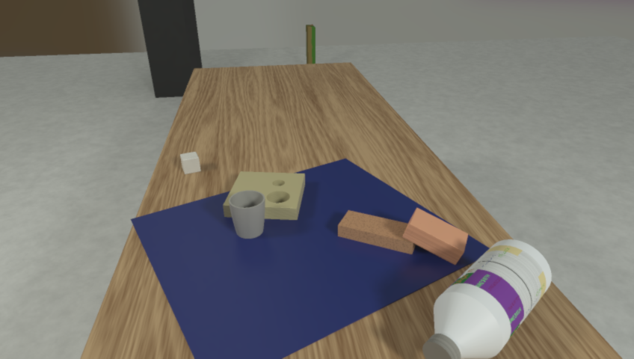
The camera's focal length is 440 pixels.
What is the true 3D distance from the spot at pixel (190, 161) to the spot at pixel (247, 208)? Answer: 0.240 m
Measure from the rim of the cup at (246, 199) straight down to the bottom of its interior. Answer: 0.048 m
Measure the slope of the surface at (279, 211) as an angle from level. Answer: 88 deg
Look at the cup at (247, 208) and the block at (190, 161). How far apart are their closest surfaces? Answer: 0.192 m
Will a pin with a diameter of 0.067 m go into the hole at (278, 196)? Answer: Nope
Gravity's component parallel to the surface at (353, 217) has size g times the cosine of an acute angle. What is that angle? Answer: 90 deg
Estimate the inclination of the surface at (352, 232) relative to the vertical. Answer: 1 deg
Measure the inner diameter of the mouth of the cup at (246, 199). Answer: 0.044 m
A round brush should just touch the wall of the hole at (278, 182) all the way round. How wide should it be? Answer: 0.020 m
